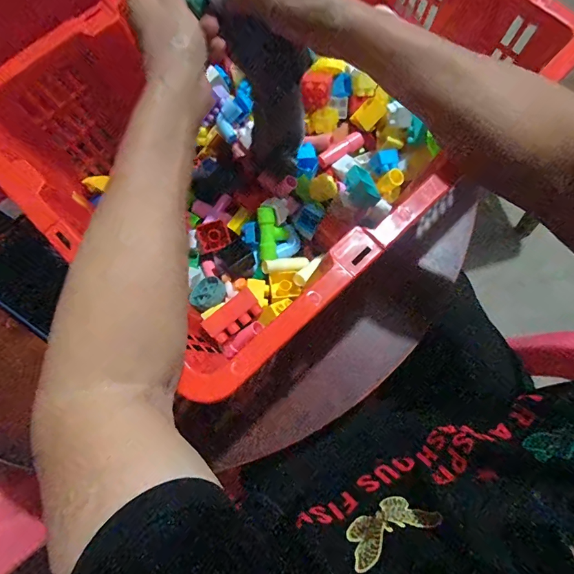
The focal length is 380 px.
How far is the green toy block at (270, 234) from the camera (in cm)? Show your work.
Endpoints: (269, 206), (273, 260)
Real size ≈ 5.9 cm
Size in pixels = √((273 − 269)² + (260 − 206)²) = 54 px
Depth = focal length × real size / size in pixels = 380 × 5.9 / 54 = 41.5 cm
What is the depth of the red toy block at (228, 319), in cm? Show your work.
Endpoints: (208, 335), (255, 298)
Real size ≈ 6.0 cm
Size in pixels = √((255 − 208)² + (335 − 298)²) = 60 px
Depth = focal length × real size / size in pixels = 380 × 6.0 / 60 = 38.0 cm
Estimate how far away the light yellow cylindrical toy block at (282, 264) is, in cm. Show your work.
Endpoints: (261, 267), (309, 262)
Real size ≈ 5.3 cm
Size in pixels = √((309 − 261)² + (267 − 262)²) = 48 px
Depth = focal length × real size / size in pixels = 380 × 5.3 / 48 = 42.0 cm
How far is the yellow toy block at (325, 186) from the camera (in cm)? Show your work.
Endpoints: (323, 173), (322, 203)
Real size ≈ 3.3 cm
Size in pixels = √((323 − 322)² + (203 − 173)²) = 30 px
Depth = focal length × real size / size in pixels = 380 × 3.3 / 30 = 41.8 cm
